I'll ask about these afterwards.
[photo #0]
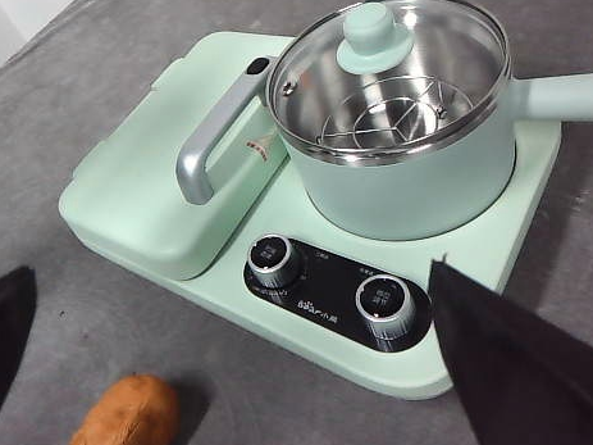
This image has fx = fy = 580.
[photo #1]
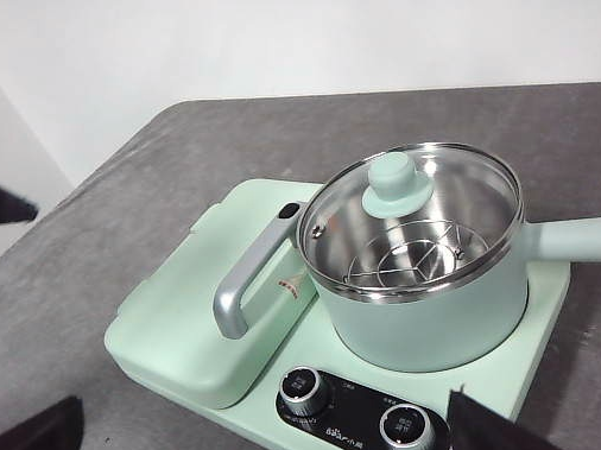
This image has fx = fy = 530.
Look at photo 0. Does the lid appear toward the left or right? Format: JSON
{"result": "right"}
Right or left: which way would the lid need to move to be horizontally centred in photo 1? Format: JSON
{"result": "left"}
